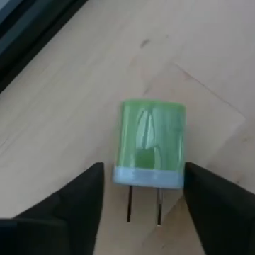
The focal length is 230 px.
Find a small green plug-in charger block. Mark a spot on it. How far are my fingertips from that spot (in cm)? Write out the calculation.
Where the fingertips would meet: pixel (142, 170), depth ≈ 11.0 cm
Small green plug-in charger block: pixel (151, 143), depth ≈ 9.2 cm
Ahead = object depth - fingertip depth = 9.2 - 11.0 = -1.8 cm
Right of the fingertips ≈ 0.2 cm
Down from the fingertips ≈ -1.3 cm
Total distance = √(ahead² + right² + down²) = √((-1.8)² + 0.2² + (-1.3)²) = 2.2 cm
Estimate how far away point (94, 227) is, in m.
0.085
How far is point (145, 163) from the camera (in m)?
0.091
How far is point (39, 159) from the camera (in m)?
0.122
